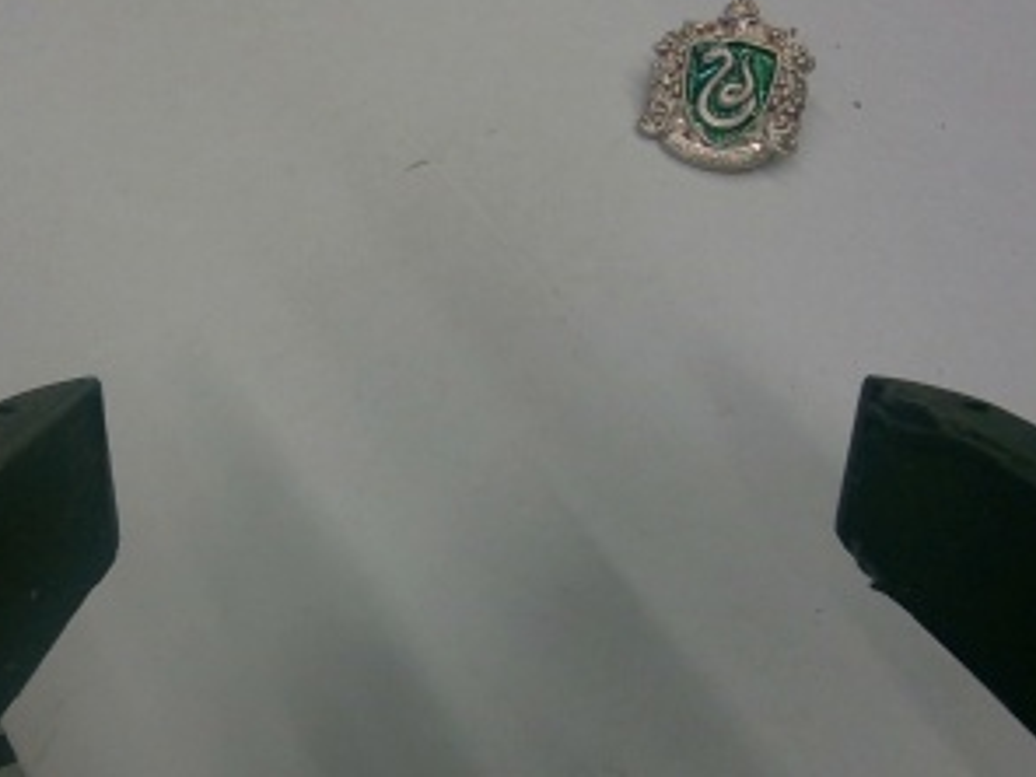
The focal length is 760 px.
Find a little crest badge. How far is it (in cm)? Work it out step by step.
Location: (733, 68)
Edges: (655, 66), (802, 100)
Size in the image = √((802 - 655)² + (100 - 66)²) = 151 px
Physical size ≈ 3.2 cm
Depth = focal length × physical size / size in the image = 760 × 3.2 / 151 = 16.1 cm
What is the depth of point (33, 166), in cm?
16.8
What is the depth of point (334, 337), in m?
0.149
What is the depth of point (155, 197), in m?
0.164
